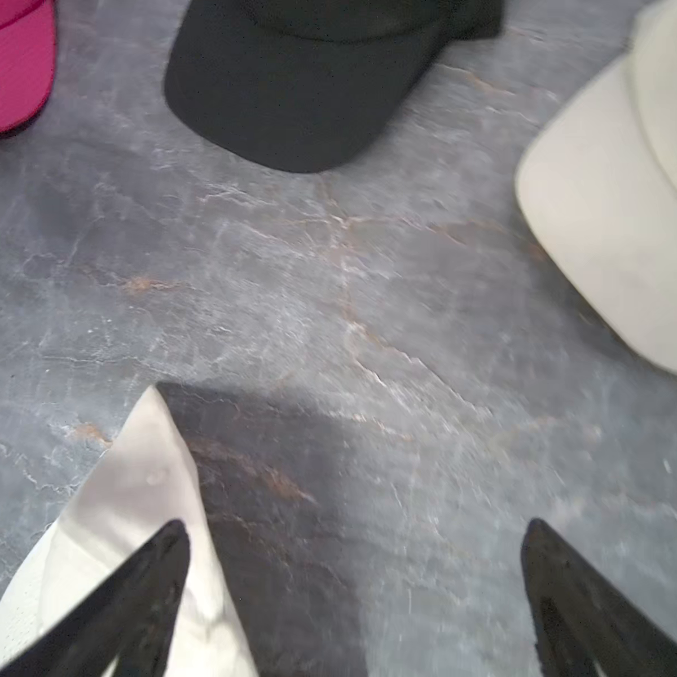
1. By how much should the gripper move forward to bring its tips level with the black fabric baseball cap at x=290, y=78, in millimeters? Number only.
227
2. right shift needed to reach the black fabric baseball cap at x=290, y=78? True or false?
False.
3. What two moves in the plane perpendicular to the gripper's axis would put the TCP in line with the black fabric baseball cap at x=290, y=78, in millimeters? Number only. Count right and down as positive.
-42, -114
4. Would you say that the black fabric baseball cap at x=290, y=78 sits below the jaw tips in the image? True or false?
False.
